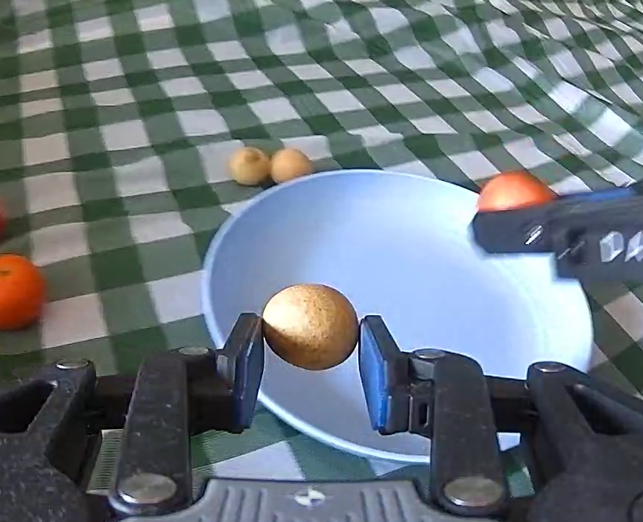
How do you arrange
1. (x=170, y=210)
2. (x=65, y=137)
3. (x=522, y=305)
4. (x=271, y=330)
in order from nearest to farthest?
(x=271, y=330) < (x=522, y=305) < (x=170, y=210) < (x=65, y=137)

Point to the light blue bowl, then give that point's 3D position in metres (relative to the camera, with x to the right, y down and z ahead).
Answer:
(425,272), at (0.061, 0.007, 0.321)

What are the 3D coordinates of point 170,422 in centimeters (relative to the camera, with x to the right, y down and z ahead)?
(-2.2, 2.5, 7.9)

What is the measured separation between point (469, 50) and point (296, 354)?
1.653 ft

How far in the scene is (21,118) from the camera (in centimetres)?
38.3

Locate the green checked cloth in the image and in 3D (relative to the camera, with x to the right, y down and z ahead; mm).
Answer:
(328,33), at (8, -232, 535)

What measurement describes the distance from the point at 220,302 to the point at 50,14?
40.3 centimetres

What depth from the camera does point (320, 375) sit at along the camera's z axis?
25.9 centimetres

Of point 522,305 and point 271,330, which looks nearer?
point 271,330

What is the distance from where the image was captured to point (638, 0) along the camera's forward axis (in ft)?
2.79

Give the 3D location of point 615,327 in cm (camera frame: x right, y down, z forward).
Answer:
(17.9, 4.5, 30.4)

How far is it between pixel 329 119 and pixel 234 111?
7.8cm

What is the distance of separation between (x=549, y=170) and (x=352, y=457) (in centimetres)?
31.3

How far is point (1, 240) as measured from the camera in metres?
0.29

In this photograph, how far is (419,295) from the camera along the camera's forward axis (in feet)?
1.01

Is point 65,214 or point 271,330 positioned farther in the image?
point 65,214

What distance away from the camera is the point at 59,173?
34.5 centimetres

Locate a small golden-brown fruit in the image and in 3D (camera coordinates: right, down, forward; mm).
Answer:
[310,325], at (-3, 17, 146)

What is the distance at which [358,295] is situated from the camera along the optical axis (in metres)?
0.30

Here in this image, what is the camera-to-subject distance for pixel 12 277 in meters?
0.24
